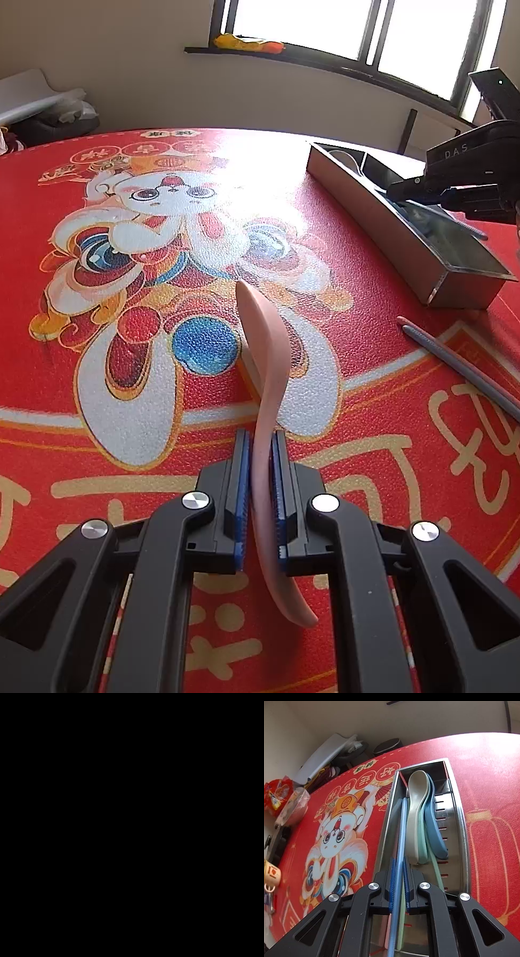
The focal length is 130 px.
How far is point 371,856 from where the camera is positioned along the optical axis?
19.4 centimetres

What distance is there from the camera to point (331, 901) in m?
0.06

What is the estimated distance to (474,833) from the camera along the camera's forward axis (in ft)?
0.45

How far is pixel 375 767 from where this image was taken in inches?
14.26

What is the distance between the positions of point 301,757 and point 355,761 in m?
0.51

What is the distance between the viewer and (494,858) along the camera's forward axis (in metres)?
0.11

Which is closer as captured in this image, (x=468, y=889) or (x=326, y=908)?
(x=326, y=908)

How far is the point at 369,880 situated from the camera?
0.567 feet

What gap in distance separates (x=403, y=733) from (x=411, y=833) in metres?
1.07

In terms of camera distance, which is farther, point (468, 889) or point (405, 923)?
point (405, 923)

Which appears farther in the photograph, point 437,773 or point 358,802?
point 358,802

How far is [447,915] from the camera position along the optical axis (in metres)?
0.05

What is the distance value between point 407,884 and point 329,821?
302 millimetres

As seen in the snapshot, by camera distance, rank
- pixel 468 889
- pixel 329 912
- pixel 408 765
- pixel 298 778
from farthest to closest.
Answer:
pixel 298 778 → pixel 408 765 → pixel 468 889 → pixel 329 912

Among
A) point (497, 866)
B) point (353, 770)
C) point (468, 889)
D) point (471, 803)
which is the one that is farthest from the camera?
point (353, 770)

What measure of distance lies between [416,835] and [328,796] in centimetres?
40.2

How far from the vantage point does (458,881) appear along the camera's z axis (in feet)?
0.39

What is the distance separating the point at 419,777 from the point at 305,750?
3.976 feet

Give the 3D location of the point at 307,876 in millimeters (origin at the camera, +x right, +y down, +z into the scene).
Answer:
(-209, 115, 247)

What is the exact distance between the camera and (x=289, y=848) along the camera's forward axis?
40.1cm

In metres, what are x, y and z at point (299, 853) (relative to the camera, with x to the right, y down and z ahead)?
(-0.300, 0.079, 0.325)

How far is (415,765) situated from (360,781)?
0.661 feet

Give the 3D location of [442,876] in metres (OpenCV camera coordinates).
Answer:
(0.058, 0.055, 0.131)
